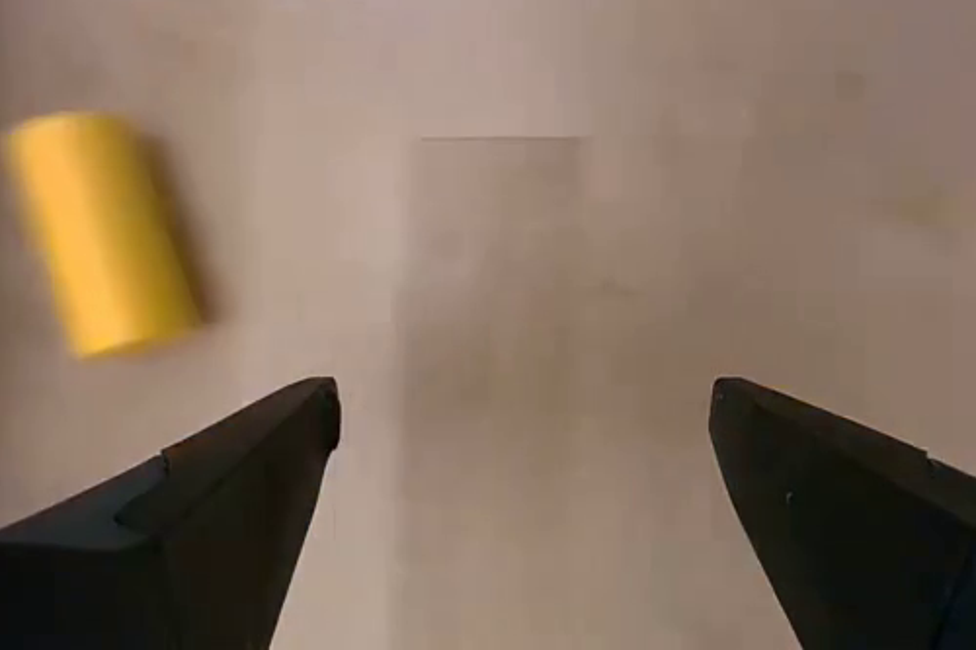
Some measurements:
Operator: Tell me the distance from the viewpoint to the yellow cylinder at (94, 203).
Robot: In camera coordinates, the yellow cylinder at (94, 203) has a depth of 0.159 m.
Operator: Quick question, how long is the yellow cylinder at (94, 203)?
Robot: The actual length of the yellow cylinder at (94, 203) is close to 0.062 m.
